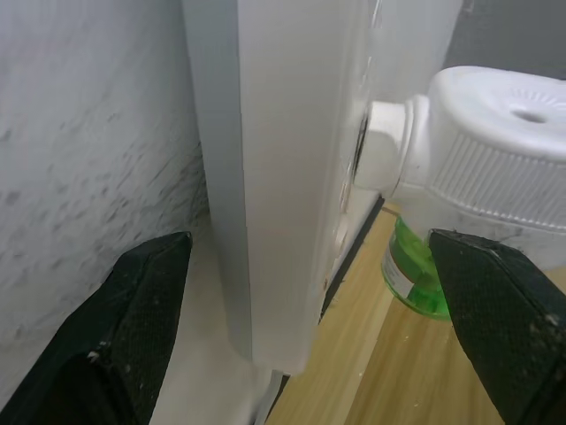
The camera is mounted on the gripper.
<question>Report the depth value at the spot at pixel (233, 228).</question>
<answer>0.088 metres.</answer>
<question>Report the depth value at the heater near (505, 168).</question>
<answer>0.084 metres.</answer>
<question>Report the depth value at the spot at pixel (298, 327).</question>
<answer>0.115 metres.</answer>
<question>Report the depth value at the spot at pixel (155, 265).</question>
<answer>0.073 metres.</answer>
